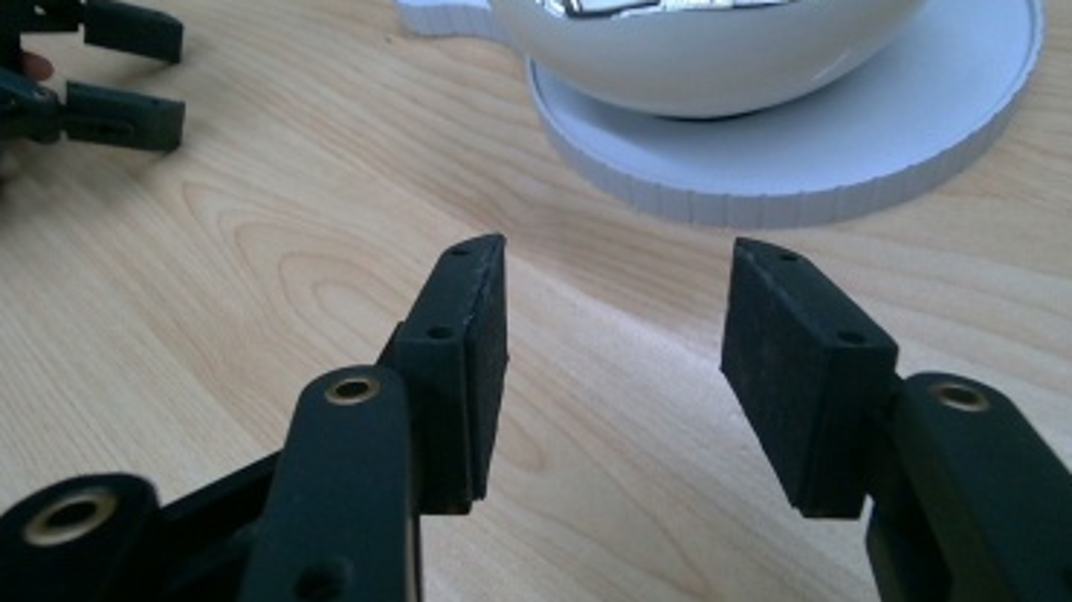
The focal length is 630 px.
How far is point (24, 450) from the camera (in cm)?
19.8
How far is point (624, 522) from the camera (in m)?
0.15
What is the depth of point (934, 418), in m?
0.07
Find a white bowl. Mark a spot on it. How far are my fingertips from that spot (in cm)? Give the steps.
Where the fingertips would meet: at (616, 302), depth ≈ 11.2 cm
White bowl: at (719, 50), depth ≈ 14.4 cm
Forward = object depth - fingertip depth = 14.4 - 11.2 = 3.2 cm
Right of the fingertips ≈ 2.6 cm
Down from the fingertips ≈ -5.6 cm
Distance = √(forward² + right² + down²) = √(3.2² + 2.6² + (-5.6)²) = 7.0 cm
